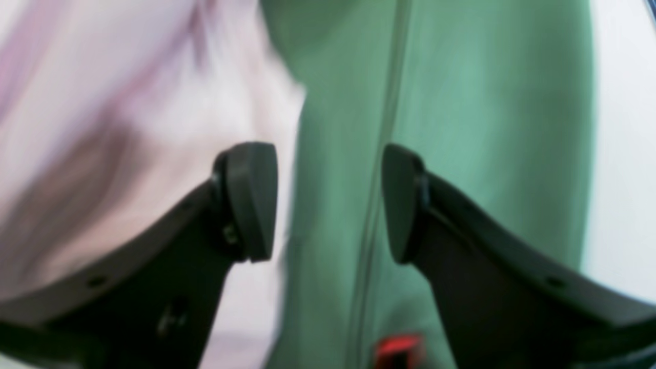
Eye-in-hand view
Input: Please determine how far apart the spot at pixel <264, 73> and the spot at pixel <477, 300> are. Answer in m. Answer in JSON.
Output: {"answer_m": 0.180}
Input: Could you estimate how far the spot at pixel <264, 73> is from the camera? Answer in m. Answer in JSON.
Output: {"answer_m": 0.191}
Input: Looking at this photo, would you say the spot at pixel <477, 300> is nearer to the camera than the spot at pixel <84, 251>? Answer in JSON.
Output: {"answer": true}
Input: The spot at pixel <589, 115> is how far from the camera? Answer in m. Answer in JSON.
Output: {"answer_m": 0.237}
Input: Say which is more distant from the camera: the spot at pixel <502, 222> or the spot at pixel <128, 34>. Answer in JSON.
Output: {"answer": "spot at pixel <502, 222>"}
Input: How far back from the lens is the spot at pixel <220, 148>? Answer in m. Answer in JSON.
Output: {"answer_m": 0.184}
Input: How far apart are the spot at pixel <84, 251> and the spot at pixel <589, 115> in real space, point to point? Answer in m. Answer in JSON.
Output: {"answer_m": 0.390}
